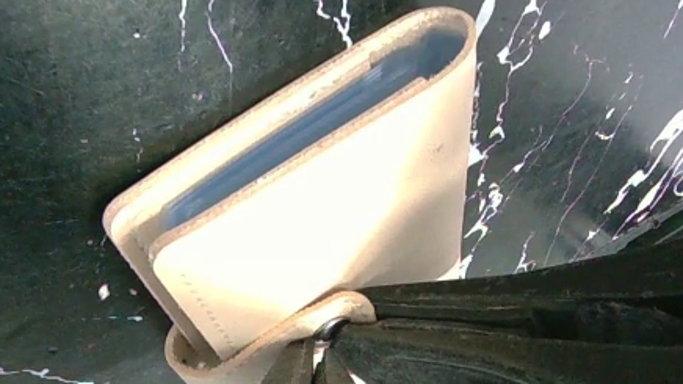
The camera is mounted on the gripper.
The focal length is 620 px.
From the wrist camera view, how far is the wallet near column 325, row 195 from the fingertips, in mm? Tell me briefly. Around 50 mm, I'd say.
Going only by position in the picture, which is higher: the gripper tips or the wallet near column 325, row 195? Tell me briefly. The wallet near column 325, row 195 is higher in the picture.
